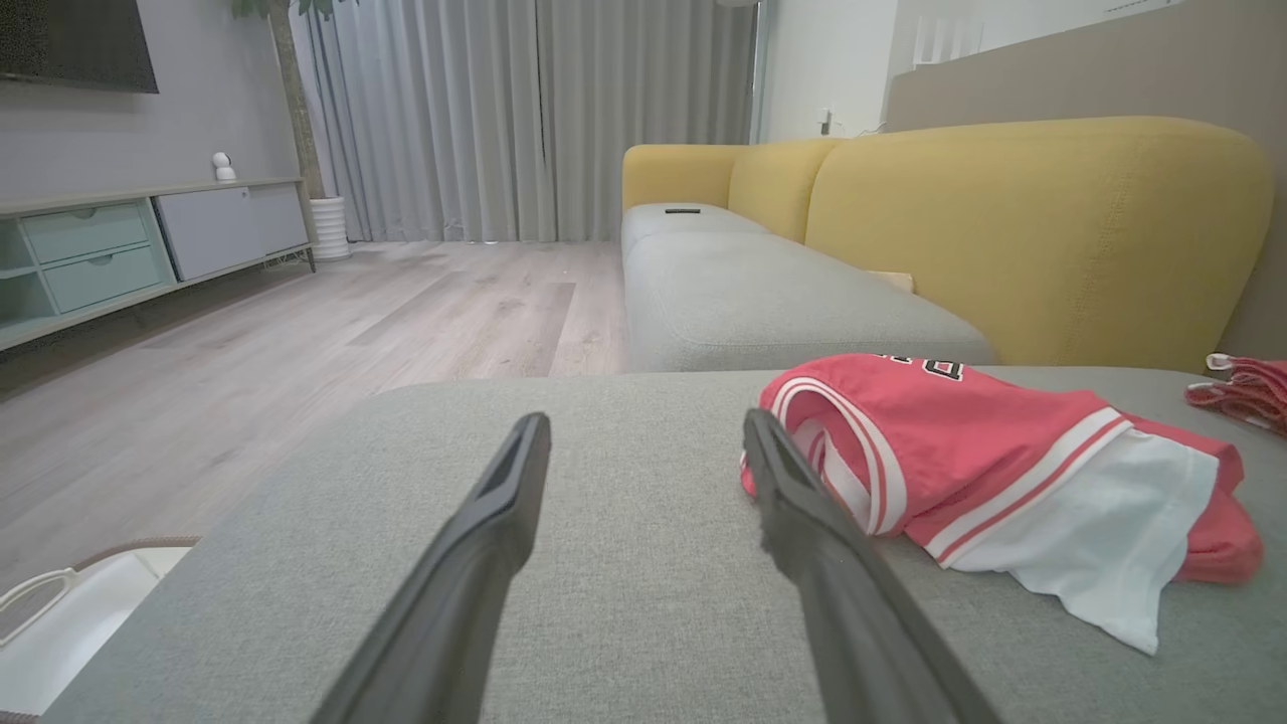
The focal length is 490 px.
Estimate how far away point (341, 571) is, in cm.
28.2
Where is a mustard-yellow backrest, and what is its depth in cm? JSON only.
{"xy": [1074, 229], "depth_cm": 70.1}
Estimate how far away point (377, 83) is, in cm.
331.4
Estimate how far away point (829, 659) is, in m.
0.065
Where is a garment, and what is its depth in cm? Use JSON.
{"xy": [1039, 486], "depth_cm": 24.8}
